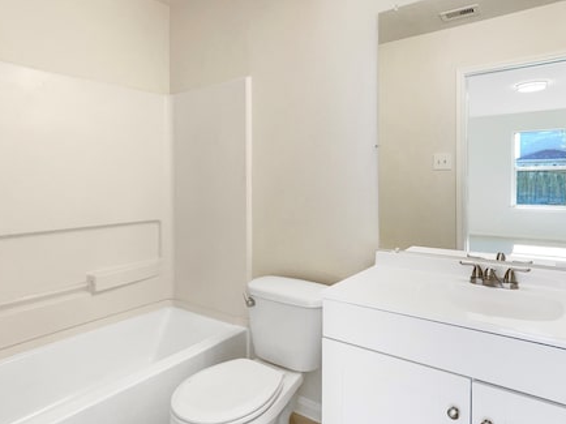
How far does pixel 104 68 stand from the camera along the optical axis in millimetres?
2231

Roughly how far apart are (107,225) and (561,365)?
2.20 metres

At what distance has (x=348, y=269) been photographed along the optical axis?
1730 mm

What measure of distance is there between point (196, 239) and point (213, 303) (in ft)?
1.39

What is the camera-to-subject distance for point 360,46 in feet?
5.47

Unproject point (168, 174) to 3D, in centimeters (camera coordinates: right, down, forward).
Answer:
(-76, -25, 253)

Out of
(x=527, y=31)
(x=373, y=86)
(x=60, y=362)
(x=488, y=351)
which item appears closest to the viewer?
(x=488, y=351)

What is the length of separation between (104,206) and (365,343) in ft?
5.71

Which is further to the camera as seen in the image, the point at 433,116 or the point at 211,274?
the point at 211,274

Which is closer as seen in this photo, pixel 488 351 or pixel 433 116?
pixel 488 351

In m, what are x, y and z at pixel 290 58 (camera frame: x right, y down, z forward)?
(0.04, -0.78, 1.91)

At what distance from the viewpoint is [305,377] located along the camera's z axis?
188cm

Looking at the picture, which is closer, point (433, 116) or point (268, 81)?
point (433, 116)

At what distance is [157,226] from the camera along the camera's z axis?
2493mm

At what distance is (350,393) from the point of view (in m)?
1.14

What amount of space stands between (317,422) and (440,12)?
1971 millimetres

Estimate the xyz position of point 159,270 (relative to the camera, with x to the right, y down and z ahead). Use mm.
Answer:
(-814, 396, 2480)

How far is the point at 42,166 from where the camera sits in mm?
1942

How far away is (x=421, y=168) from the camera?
60.5 inches

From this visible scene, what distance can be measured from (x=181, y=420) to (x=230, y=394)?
19 centimetres

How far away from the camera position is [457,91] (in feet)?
4.78

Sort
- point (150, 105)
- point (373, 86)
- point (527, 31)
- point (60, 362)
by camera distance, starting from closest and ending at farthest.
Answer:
point (527, 31)
point (373, 86)
point (60, 362)
point (150, 105)

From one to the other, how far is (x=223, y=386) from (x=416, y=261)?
0.93 meters
